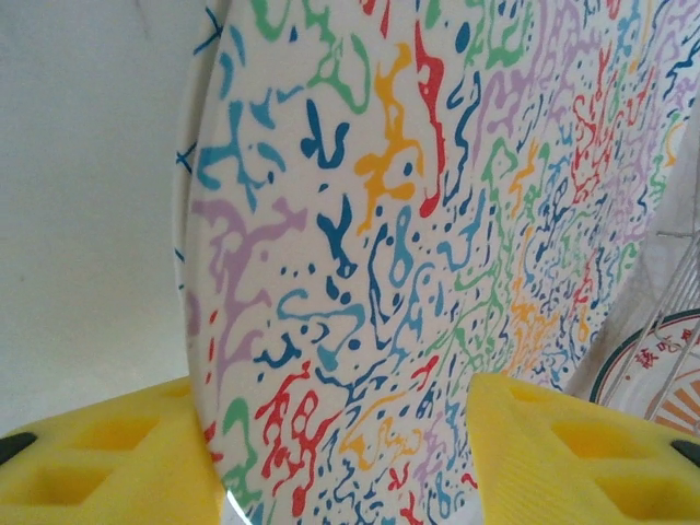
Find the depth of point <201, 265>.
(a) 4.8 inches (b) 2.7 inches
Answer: b
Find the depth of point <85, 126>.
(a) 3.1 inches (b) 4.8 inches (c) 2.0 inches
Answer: a
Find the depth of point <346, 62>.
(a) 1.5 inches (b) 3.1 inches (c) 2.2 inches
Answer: b
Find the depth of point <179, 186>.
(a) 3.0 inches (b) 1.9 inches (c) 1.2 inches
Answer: a
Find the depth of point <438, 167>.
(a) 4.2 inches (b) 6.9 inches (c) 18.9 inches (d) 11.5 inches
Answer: a
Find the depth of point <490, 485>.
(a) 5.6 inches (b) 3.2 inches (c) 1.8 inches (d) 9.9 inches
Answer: b
